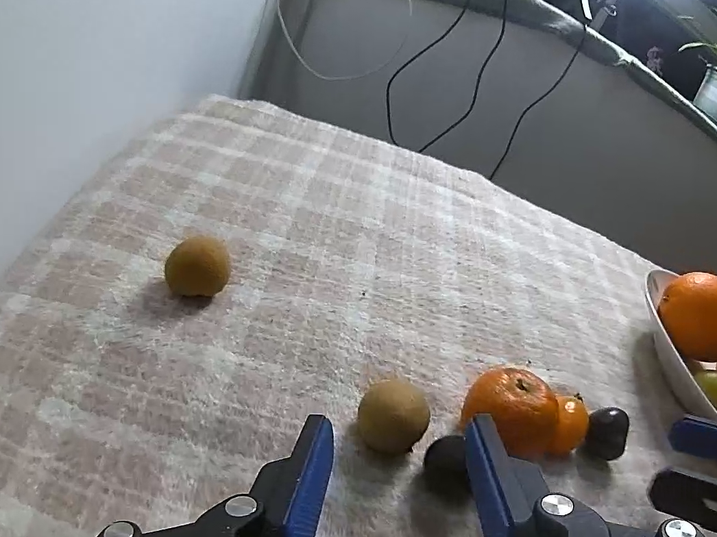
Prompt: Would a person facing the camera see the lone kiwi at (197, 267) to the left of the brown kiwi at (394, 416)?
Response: no

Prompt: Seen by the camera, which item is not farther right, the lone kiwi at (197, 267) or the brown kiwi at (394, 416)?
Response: the lone kiwi

